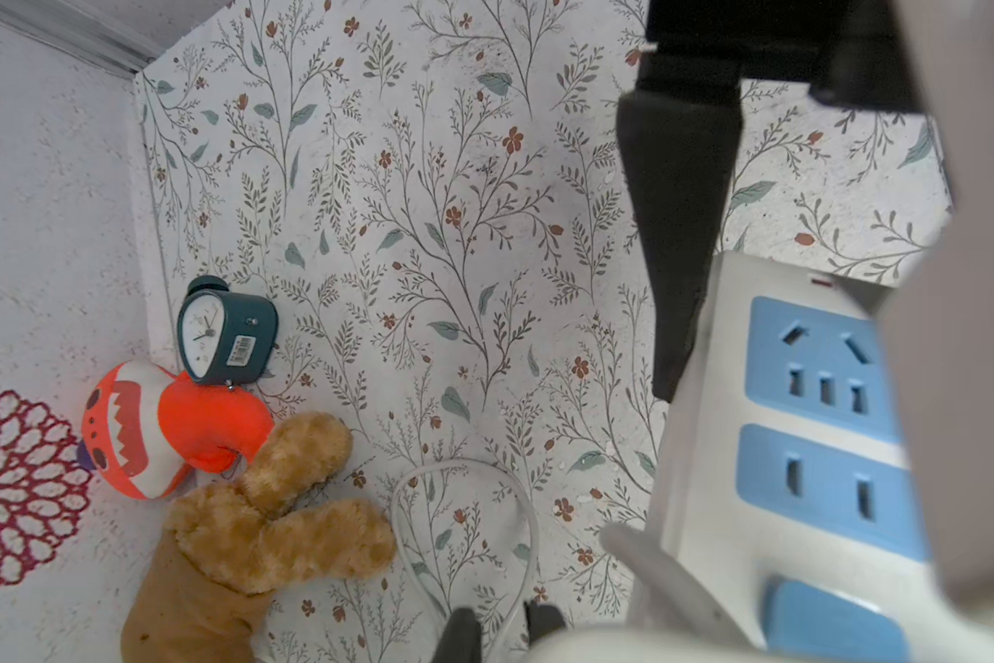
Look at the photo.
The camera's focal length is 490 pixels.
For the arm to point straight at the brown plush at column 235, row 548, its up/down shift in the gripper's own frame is 22.5 cm down.
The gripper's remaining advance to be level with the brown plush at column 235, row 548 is 22.8 cm.
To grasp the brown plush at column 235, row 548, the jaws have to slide left.
